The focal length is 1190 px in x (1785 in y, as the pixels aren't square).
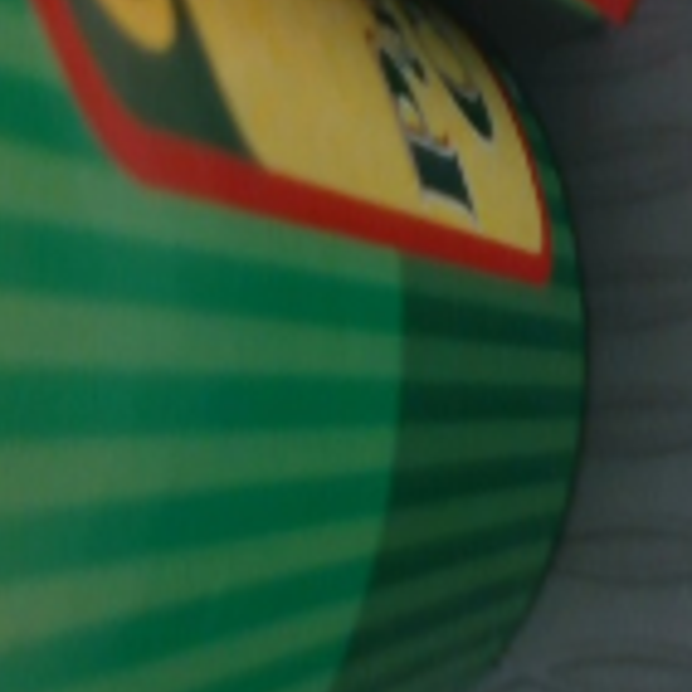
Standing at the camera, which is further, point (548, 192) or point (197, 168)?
point (548, 192)

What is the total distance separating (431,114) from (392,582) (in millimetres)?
29

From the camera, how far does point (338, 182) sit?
0.296 feet

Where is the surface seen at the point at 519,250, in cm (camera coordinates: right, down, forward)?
(1.8, -0.7, 12.2)

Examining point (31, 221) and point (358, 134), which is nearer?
point (31, 221)

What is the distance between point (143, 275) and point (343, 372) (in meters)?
0.023

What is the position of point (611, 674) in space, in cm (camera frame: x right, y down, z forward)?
(3.1, 2.6, 13.8)

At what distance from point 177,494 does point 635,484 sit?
7.7 cm

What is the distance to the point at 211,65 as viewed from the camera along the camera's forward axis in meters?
0.078

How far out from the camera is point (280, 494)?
0.083 metres

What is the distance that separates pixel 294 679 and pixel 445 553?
22 mm

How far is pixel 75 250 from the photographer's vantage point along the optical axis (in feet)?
0.216

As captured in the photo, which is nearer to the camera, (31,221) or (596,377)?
(31,221)

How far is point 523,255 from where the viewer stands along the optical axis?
124mm

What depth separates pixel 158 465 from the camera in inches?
2.82

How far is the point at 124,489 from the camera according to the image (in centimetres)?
7.0

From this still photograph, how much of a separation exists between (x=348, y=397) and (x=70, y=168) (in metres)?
0.030

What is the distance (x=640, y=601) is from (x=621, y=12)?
4.5 centimetres

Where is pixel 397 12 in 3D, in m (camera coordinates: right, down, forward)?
(0.005, -0.021, 0.113)

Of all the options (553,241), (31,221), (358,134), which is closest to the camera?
(31,221)

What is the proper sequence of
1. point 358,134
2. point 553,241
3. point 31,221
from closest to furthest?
1. point 31,221
2. point 358,134
3. point 553,241

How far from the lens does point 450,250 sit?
107mm

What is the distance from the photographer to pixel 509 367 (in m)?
0.118
